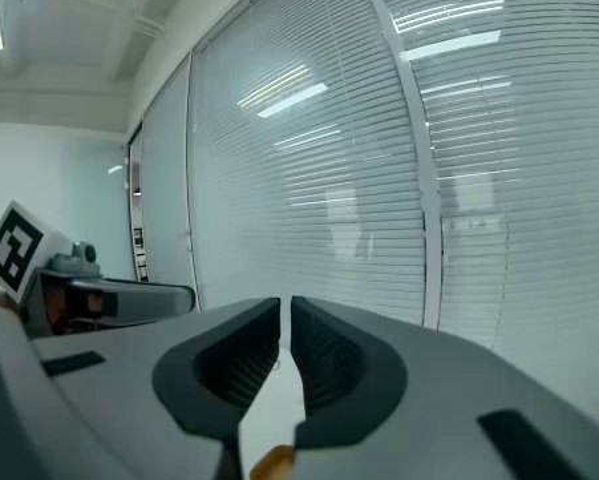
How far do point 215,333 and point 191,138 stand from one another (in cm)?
116.3

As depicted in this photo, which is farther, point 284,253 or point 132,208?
point 132,208

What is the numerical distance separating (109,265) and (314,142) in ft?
10.16

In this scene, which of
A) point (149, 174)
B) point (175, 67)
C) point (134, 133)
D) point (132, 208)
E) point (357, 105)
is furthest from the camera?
point (132, 208)

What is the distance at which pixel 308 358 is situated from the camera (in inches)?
3.88

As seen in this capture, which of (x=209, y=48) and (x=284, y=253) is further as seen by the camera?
(x=209, y=48)

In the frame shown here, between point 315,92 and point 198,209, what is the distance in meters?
0.77

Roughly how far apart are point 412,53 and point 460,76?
0.13 meters

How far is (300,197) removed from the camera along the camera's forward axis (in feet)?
1.94

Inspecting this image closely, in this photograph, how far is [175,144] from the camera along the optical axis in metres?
1.02

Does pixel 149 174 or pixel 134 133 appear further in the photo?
pixel 134 133

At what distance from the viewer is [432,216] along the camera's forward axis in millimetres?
398

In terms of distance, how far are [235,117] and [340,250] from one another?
0.67 metres

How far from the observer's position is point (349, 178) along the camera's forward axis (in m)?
0.50

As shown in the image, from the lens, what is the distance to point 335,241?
0.55 m

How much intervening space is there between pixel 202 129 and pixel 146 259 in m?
1.48

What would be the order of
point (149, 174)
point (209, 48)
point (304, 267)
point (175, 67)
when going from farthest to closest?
point (149, 174), point (175, 67), point (209, 48), point (304, 267)

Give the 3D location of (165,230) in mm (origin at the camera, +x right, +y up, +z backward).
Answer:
(-939, 38, -1252)

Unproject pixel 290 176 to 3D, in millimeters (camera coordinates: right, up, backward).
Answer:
(-29, 197, -599)

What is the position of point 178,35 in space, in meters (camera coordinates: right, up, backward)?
(-0.983, 1.594, -0.935)

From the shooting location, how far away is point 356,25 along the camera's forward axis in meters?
0.38

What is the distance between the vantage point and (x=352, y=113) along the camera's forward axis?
45.5 cm

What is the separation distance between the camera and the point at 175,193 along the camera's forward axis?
1.08m
